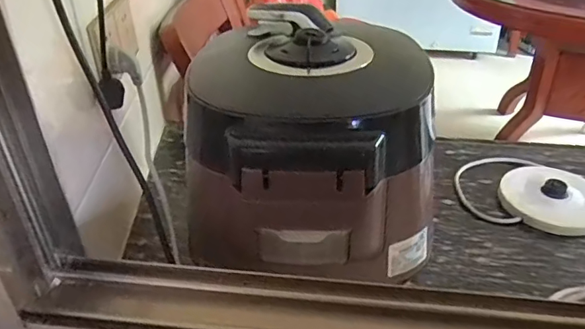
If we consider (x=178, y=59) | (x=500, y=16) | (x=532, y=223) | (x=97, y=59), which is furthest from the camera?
(x=500, y=16)

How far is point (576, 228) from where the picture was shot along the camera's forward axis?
25.83 inches

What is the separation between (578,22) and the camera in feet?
5.336

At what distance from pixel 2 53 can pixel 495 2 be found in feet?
5.546

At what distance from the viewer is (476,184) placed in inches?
30.12

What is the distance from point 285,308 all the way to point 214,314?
55 millimetres

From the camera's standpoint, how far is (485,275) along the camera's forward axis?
606mm

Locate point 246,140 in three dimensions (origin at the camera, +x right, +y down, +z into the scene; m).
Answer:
(-0.039, -0.021, 0.415)

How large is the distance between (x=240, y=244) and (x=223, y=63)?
225 millimetres

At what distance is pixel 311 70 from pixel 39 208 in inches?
10.58

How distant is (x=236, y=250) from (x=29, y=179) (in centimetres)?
25.5

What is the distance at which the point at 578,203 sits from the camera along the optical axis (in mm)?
694

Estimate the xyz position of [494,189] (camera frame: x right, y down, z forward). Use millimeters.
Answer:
(320, 39, 754)

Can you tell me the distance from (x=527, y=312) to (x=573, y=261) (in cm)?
34.0

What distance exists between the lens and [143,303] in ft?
1.289

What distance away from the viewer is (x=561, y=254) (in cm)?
63.2

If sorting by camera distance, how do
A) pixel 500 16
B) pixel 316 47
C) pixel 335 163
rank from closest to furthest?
pixel 335 163
pixel 316 47
pixel 500 16

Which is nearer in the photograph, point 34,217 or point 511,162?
point 34,217

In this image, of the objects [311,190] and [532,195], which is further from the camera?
[532,195]

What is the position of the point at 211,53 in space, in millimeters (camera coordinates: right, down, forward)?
(-100, -137, 598)

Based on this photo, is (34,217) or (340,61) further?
(340,61)

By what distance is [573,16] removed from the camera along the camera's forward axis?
5.288 feet

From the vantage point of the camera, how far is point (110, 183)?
2.317 ft
